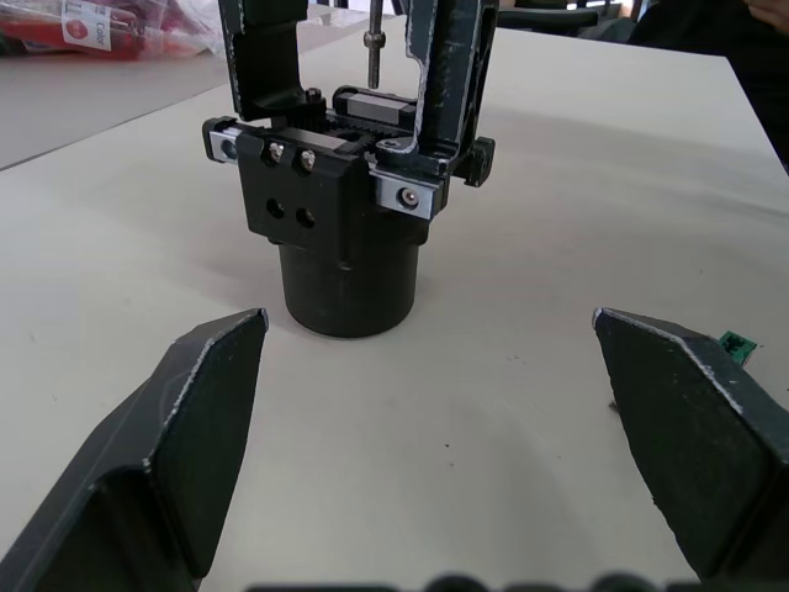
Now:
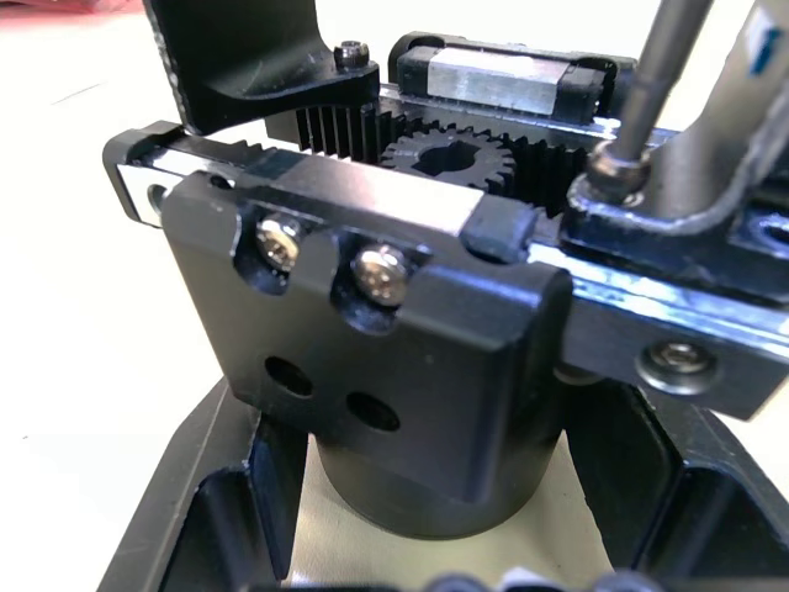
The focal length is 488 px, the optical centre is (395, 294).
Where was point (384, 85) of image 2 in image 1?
[328, 109]
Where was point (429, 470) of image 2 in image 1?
[329, 255]
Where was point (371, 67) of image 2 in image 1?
[322, 99]
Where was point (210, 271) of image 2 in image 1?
[247, 171]
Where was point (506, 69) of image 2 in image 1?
[381, 104]
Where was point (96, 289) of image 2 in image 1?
[160, 228]
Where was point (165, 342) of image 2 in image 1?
[203, 255]
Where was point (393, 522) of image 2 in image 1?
[324, 322]
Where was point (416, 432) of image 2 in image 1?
[323, 234]
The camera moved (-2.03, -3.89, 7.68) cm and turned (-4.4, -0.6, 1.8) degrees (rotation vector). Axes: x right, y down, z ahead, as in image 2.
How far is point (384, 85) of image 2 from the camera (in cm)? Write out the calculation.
In image 1: (328, 109)
Lens distortion: small
Without the rotation = (328, 109) rotated by (4.4, 0.6, -1.8) degrees = (325, 67)
Disparity in x = 325 − 384 = -59 px
Pixels from centre = 325 − 395 = -70 px
Depth = (focal length × move right − pixels from centre × move ahead) / disparity = (488 × (-2.03) − (-70) × 7.68) / (-59) = (-990.64 − (-537.6)) / (-59) = -453.04 / (-59) = 7.7 cm
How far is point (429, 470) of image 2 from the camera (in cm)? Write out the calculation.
In image 1: (329, 255)
Lens distortion: small
Without the rotation = (329, 255) rotated by (4.4, 0.6, -1.8) degrees = (332, 219)
Disparity in y = 219 − 470 = -251 px
Pixels from centre = 219 − 294 = -75 px
Depth = (focal length × move down − pixels from centre × move ahead) / disparity = (488 × (-3.89) − (-75) × 7.68) / (-251) = (-1898.32 − (-576)) / (-251) = -1322.32 / (-251) = 5.3 cm
